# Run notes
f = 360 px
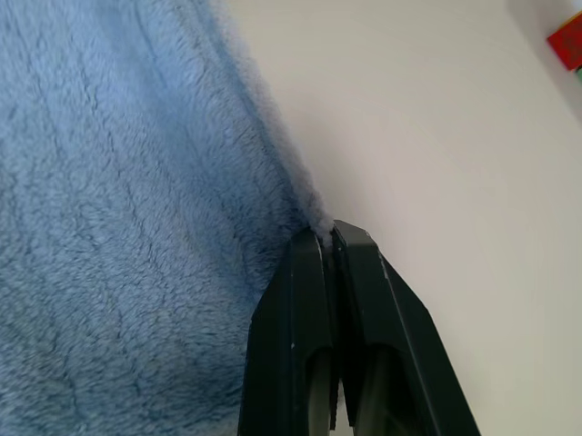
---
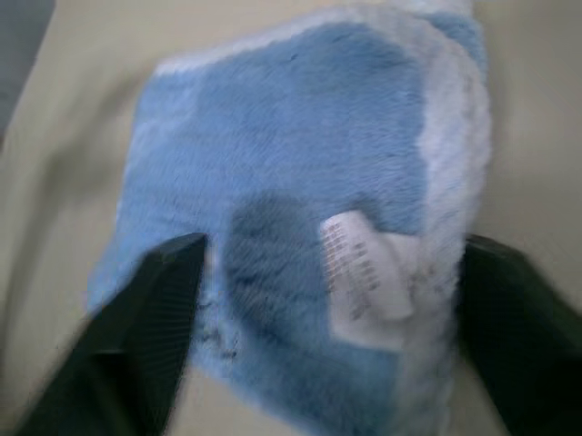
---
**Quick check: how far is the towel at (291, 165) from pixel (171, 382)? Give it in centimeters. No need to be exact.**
~7 cm

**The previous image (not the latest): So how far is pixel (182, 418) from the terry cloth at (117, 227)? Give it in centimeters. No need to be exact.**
~5 cm

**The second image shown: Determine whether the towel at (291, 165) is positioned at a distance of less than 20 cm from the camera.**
yep

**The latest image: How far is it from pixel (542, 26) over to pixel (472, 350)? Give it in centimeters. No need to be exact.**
~8 cm

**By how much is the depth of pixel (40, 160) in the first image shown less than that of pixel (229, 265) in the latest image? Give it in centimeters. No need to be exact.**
3 cm

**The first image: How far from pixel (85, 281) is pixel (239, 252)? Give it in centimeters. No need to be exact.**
~4 cm

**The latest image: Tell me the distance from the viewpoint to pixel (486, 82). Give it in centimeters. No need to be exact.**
~9 cm

